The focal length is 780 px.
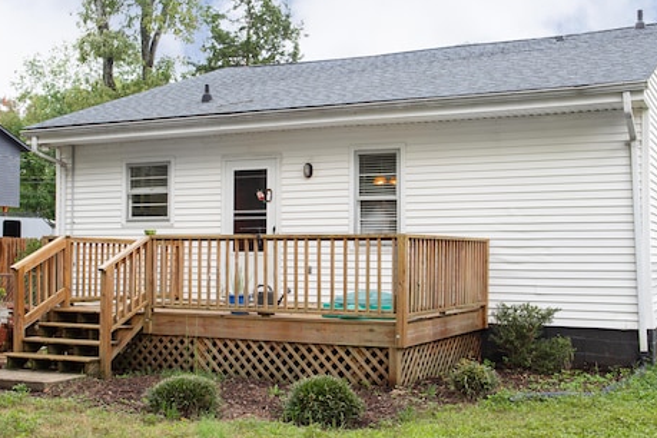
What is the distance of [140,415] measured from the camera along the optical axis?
6373mm

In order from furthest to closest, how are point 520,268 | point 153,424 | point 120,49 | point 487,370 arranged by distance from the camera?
point 120,49 > point 520,268 > point 487,370 > point 153,424

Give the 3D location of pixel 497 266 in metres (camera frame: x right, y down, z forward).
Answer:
(2.04, 0.58, 9.57)

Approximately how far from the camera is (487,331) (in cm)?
961

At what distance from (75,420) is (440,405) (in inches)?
124

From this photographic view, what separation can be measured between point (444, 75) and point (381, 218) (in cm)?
223

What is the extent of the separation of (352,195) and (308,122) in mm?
1123

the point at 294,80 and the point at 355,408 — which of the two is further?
the point at 294,80

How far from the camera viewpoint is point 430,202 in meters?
9.85

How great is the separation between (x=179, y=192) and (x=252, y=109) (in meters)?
1.80

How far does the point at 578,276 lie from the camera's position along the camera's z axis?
30.2 ft

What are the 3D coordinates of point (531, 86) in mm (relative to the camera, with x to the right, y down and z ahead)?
(2293, -1495, 8941)

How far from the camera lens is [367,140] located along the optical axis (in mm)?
10142

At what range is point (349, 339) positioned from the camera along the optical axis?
312 inches

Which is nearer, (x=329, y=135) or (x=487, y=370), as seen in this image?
(x=487, y=370)

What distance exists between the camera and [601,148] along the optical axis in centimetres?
906

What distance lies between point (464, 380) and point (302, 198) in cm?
387

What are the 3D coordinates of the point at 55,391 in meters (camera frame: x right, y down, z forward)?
(-2.62, 1.65, 7.41)

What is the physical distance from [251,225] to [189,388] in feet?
14.4

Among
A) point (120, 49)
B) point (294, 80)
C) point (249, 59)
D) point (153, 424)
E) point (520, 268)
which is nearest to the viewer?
point (153, 424)

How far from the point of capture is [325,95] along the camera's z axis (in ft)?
34.4

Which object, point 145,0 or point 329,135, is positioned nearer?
point 329,135

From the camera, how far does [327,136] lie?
1030cm
